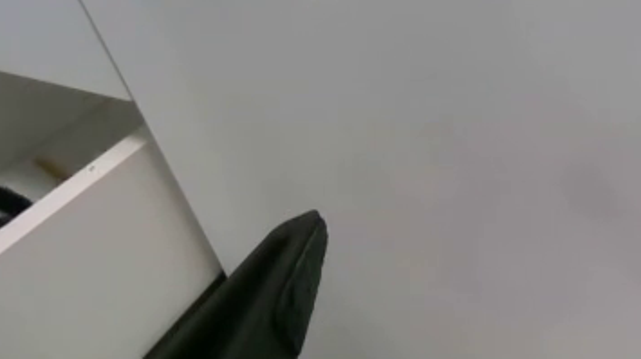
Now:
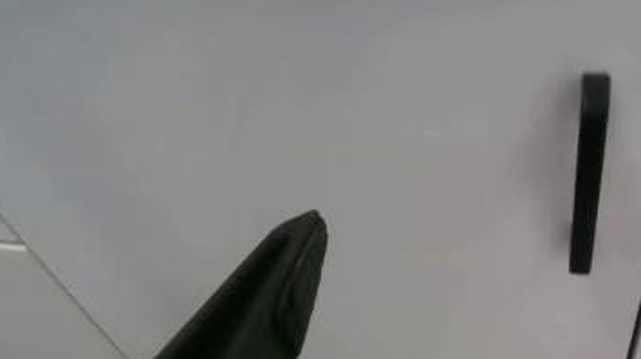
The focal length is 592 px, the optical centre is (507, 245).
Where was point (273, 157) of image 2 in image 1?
[445, 10]
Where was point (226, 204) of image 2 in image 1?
[373, 75]
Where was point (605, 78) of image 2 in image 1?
out of view
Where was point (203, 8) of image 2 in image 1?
out of view
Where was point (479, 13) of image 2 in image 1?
out of view
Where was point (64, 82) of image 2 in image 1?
out of view
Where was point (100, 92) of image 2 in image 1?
out of view
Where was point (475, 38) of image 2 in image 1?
out of view
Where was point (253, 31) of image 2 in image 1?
out of view
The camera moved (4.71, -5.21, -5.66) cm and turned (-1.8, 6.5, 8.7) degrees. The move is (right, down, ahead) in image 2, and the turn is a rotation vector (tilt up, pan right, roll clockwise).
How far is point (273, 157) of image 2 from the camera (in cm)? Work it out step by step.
Same point in image 1: (445, 10)
Lens distortion: small
With the camera's turn undone = (445, 10) rotated by (1.8, -6.5, -8.7) degrees = (337, 1)
Disparity in y = 1 − 157 = -156 px
Pixels from centre = 1 − 245 = -244 px
Depth = (focal length × move down − pixels from centre × move ahead) ÷ disparity = (592 × (-5.21) − (-244) × (-5.66)) ÷ (-156) = (-3084.32 − 1381.04) ÷ (-156) = -4465.36 ÷ (-156) = 28.6 cm
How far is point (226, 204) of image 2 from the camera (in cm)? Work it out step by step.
Same point in image 1: (373, 75)
Lens distortion: small
With the camera's turn undone = (373, 75) rotated by (1.8, -6.5, -8.7) degrees = (272, 77)
Disparity in y = 77 − 204 = -127 px
Pixels from centre = 77 − 245 = -168 px
Depth = (focal length × move down − pixels from centre × move ahead) ÷ disparity = (592 × (-5.21) − (-168) × (-5.66)) ÷ (-127) = (-3084.32 − 950.88) ÷ (-127) = -4035.2 ÷ (-127) = 31.8 cm
